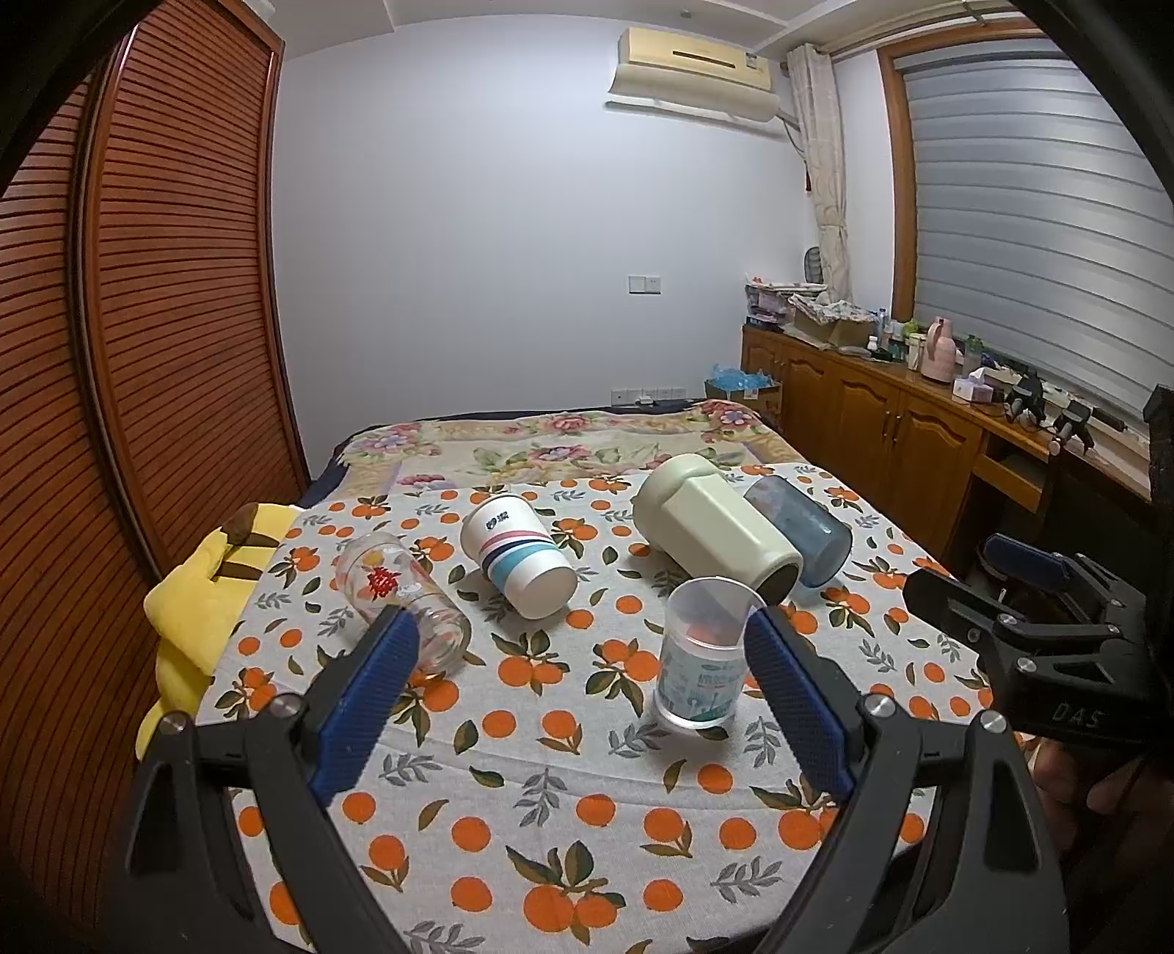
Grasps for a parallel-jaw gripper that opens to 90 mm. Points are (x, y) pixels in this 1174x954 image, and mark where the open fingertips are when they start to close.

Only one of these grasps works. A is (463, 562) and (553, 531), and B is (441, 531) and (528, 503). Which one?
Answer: A

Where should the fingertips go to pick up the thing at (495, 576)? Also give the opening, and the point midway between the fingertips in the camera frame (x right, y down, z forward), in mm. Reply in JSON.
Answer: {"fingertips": [[467, 575], [564, 542]], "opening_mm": 85, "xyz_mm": [-52, 55, 347]}

